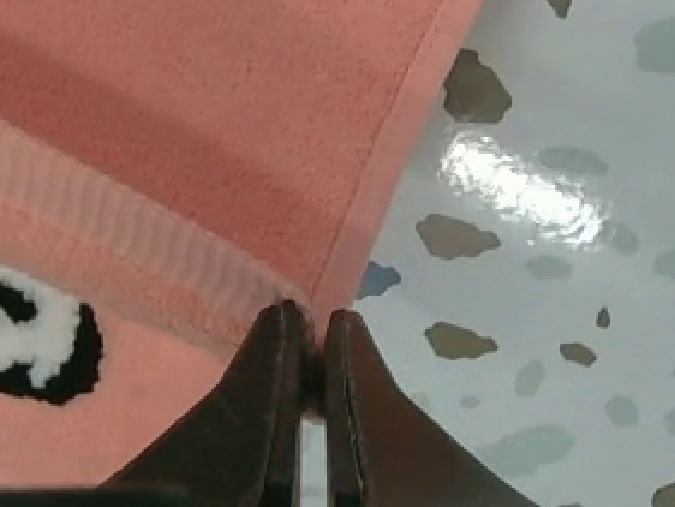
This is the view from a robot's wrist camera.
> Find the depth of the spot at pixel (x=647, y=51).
Around 22 centimetres.
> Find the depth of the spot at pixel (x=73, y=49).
Around 20 centimetres.
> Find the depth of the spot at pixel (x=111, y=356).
Around 26 centimetres.
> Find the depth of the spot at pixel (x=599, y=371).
Around 25 centimetres.
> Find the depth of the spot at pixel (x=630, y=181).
Around 23 centimetres.
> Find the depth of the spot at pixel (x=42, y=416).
Around 27 centimetres.
